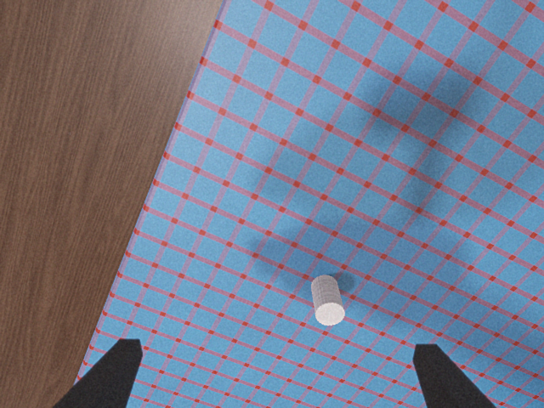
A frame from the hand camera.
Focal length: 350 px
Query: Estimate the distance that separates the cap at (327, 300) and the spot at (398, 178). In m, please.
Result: I get 0.080 m.
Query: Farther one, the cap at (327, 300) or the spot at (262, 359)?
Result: It would be the spot at (262, 359).
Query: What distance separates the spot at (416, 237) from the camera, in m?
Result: It's 0.210 m away.
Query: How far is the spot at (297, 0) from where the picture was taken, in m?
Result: Maybe 0.158 m.
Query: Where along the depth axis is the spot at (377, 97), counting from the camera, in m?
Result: Approximately 0.176 m.
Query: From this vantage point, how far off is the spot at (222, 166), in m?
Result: About 0.192 m from the camera.
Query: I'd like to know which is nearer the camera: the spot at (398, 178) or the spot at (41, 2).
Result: The closer one is the spot at (398, 178).
